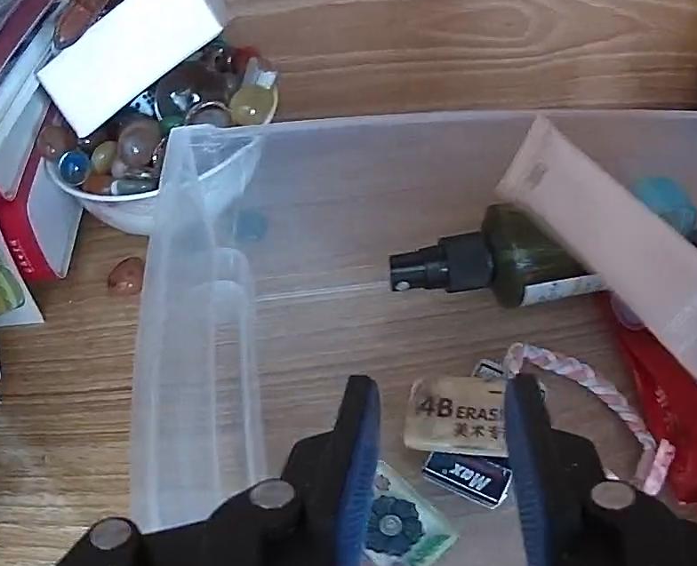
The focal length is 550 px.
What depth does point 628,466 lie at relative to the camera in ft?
0.56

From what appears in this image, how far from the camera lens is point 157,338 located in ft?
0.41

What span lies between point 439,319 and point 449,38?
0.16m

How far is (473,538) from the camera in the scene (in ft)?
0.53

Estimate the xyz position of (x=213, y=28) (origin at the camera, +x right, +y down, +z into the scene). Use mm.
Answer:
(-54, -94, 186)

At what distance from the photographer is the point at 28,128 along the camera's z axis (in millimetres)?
197

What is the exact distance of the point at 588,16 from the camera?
271 mm

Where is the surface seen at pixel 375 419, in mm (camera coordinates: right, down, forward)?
(5, 28, 110)

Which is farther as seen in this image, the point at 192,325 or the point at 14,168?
the point at 14,168

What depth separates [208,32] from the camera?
18.7 cm

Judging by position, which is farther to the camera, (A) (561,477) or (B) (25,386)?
(B) (25,386)

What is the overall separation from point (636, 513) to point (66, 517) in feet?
0.61

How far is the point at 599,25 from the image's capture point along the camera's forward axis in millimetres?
276

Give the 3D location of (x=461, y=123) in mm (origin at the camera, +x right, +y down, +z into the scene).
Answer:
(39, -56, 183)

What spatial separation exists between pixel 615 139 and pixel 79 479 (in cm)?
24.8

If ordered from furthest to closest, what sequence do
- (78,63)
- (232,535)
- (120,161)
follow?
(120,161) > (78,63) > (232,535)

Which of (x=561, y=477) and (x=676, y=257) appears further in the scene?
(x=676, y=257)

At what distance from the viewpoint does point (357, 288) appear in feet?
0.75

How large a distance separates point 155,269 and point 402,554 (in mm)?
107

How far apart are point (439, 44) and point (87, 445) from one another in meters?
0.26

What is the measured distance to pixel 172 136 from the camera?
173 millimetres

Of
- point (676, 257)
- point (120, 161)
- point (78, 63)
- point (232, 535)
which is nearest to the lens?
point (232, 535)

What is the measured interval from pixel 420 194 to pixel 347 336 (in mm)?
62
